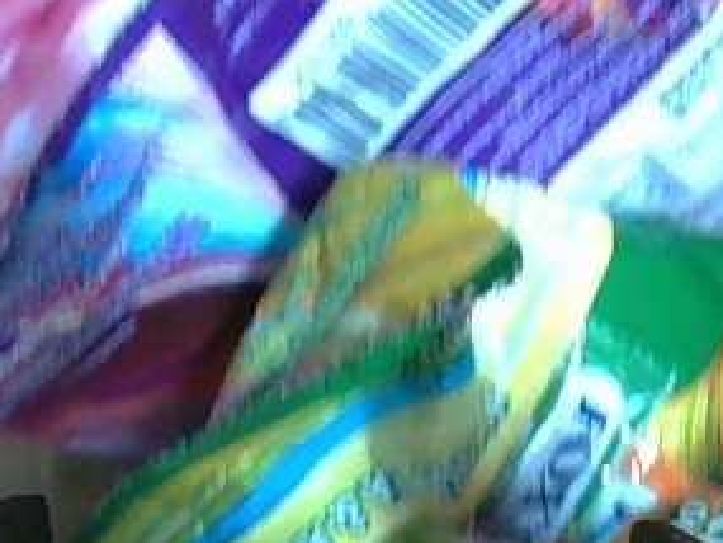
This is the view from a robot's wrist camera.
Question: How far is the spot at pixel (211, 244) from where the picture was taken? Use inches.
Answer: 5.2 in.

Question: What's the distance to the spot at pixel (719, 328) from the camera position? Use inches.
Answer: 5.4 in.

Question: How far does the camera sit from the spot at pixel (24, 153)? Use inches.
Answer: 5.1 in.

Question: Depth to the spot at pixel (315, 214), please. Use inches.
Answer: 5.2 in.

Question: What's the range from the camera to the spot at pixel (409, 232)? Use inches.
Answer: 4.8 in.

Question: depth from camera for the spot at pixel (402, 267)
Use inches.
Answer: 4.8 in.

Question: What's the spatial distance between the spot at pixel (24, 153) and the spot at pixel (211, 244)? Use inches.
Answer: 1.0 in.

